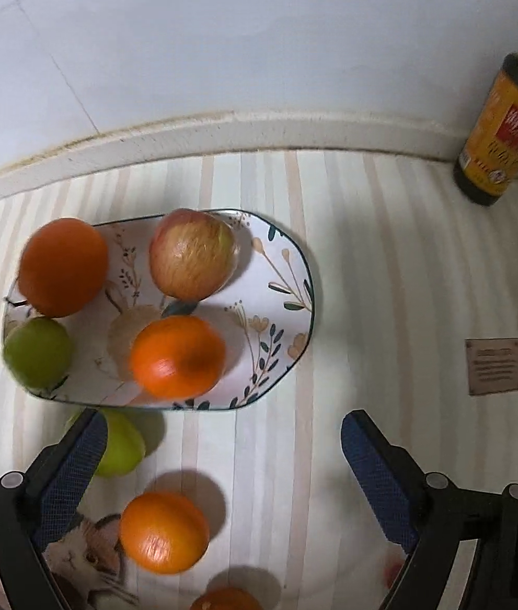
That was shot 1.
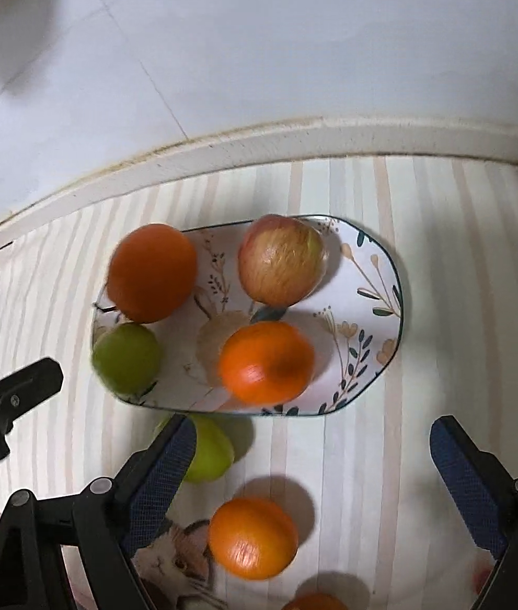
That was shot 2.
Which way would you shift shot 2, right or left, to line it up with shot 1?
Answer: Left.
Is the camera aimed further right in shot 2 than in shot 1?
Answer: No.
